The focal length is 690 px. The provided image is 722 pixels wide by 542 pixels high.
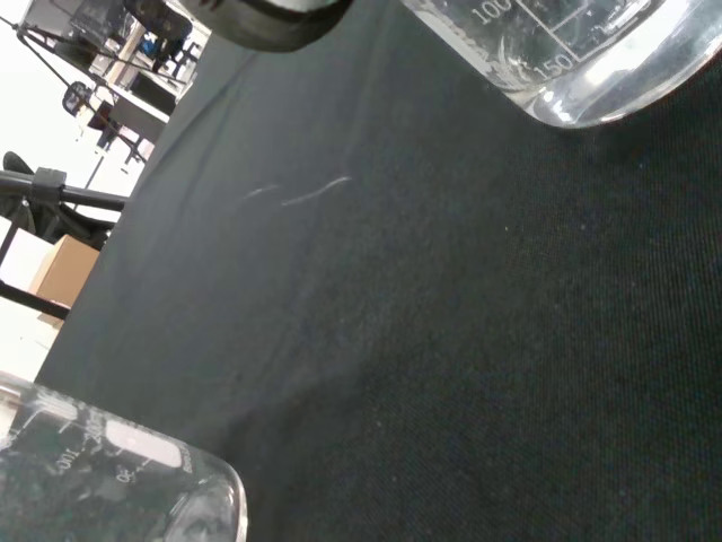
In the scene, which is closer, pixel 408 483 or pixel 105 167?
pixel 408 483

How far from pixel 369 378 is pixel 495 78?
7.7 cm

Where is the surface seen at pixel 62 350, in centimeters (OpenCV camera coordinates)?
(-24.9, 6.5, 57.4)

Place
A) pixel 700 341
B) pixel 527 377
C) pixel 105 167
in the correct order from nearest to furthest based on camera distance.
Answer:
pixel 700 341 → pixel 527 377 → pixel 105 167

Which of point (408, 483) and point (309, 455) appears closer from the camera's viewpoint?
point (408, 483)

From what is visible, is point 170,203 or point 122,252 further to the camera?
point 122,252

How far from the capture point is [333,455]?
0.168 meters

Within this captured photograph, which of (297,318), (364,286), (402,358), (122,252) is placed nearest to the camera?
(402,358)

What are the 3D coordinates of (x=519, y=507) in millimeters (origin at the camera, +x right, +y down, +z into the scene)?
(26, 39, 115)

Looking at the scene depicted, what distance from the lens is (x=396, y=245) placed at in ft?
0.645

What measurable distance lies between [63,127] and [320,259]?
5.106m

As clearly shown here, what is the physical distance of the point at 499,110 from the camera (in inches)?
7.43

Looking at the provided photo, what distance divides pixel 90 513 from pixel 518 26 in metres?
0.138

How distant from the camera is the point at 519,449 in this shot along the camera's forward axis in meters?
0.122

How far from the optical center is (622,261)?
4.91 inches

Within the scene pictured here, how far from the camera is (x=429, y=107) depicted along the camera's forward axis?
227mm

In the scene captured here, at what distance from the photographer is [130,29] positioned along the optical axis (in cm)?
521.4

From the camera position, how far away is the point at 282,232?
0.283 metres

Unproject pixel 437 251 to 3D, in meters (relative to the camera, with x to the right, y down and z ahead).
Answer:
(0.019, -0.005, 0.177)

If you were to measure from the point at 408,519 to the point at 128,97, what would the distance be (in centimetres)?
527.5

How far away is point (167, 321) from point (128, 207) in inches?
15.04

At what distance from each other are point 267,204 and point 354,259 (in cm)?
11.5

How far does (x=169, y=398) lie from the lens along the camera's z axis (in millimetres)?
291
